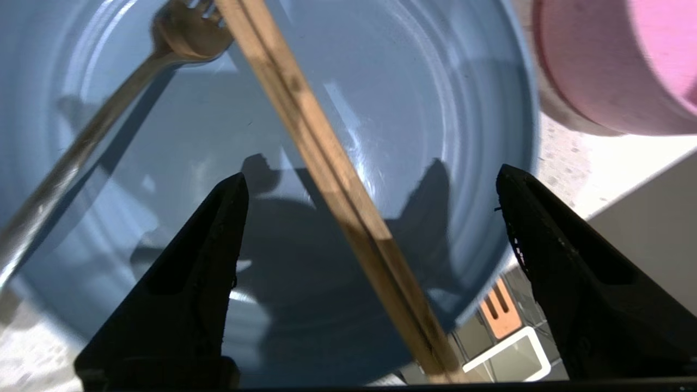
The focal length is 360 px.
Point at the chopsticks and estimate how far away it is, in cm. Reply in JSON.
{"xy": [332, 179], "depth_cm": 14.0}
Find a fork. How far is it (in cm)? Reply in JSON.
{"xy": [109, 115], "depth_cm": 14.7}
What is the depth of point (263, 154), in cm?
16.4
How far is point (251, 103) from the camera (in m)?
0.163
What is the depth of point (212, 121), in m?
0.161
